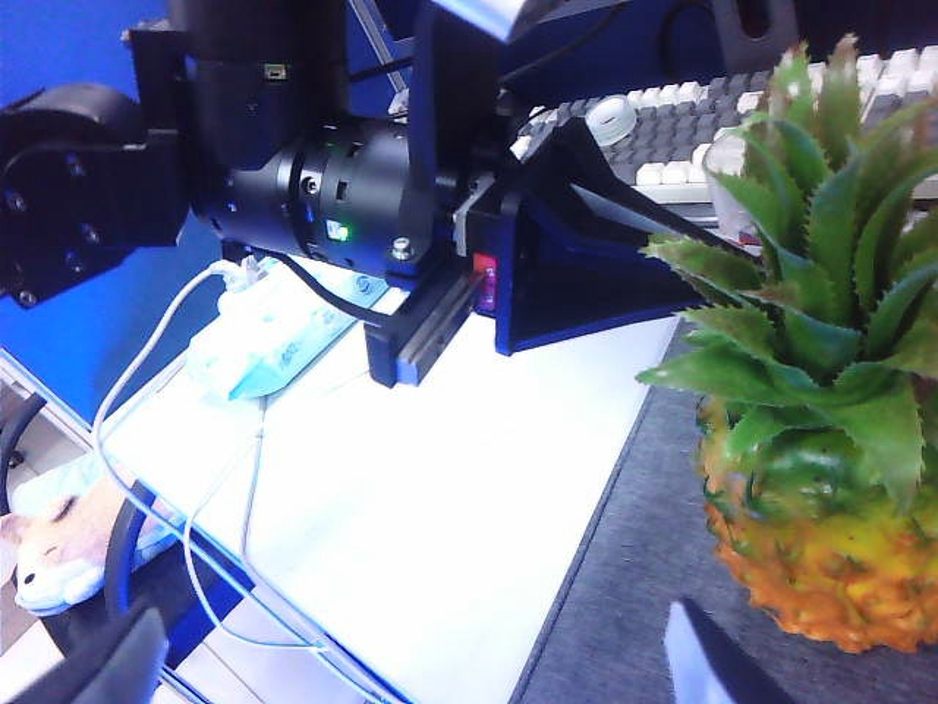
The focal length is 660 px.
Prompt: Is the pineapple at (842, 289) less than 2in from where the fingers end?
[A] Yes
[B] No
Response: [B]

